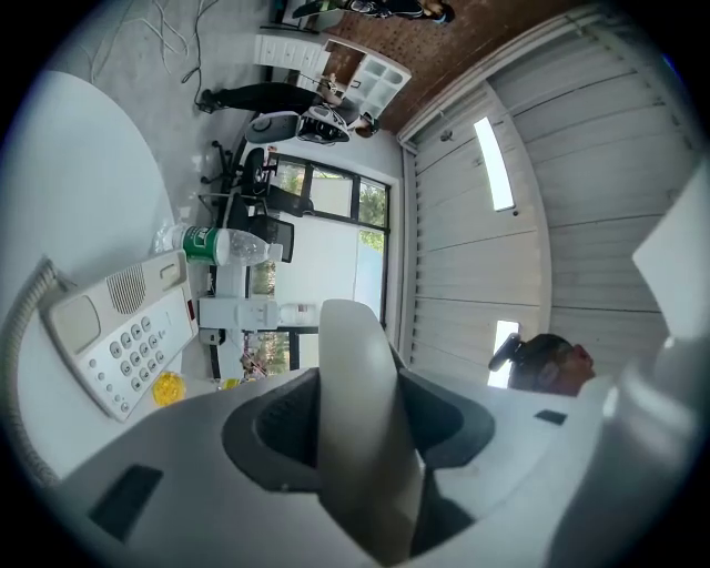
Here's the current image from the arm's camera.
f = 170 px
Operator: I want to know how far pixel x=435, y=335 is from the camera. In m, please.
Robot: Roughly 2.250 m
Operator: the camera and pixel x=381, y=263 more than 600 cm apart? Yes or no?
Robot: No
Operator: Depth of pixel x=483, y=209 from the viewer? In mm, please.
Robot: Roughly 1636 mm
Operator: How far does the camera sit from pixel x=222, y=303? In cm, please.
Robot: Roughly 141.4 cm
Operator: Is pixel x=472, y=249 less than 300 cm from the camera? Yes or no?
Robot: Yes
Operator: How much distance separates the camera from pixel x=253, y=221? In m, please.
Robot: Roughly 1.558 m
